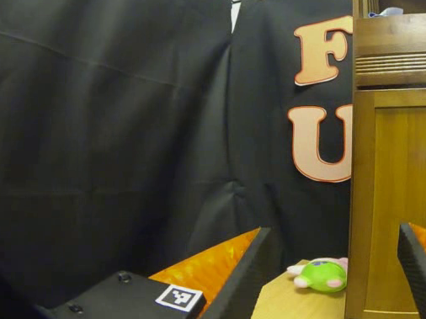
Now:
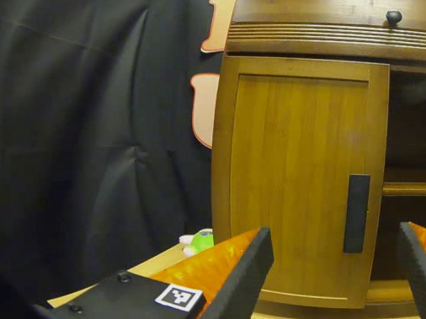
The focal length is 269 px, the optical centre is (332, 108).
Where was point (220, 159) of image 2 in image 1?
[362, 192]
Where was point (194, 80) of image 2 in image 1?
[292, 113]
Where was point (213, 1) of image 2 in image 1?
[298, 33]
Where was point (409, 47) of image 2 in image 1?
out of view
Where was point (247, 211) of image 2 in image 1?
[388, 239]
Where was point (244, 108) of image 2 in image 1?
[384, 140]
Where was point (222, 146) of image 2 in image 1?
[364, 179]
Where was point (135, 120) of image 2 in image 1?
[231, 155]
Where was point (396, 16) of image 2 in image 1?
out of view
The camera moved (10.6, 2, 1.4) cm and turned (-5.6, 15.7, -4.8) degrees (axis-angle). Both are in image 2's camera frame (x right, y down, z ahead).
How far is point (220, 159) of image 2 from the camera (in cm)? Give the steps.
Same point in image 1: (362, 192)
Lens distortion: too large to triangulate
Estimated depth ≈ 41.1 cm
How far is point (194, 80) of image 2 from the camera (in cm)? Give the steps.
Same point in image 1: (292, 113)
Lens distortion: too large to triangulate
Estimated depth ≈ 95.2 cm
